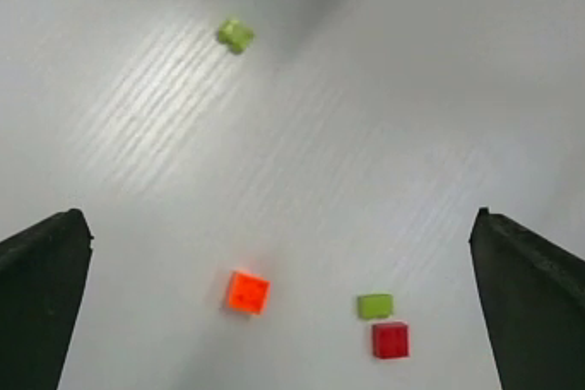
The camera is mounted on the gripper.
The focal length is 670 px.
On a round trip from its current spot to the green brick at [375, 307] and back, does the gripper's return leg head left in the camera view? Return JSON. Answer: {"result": "yes"}
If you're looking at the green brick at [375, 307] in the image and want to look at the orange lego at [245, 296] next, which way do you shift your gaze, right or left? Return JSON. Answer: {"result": "left"}
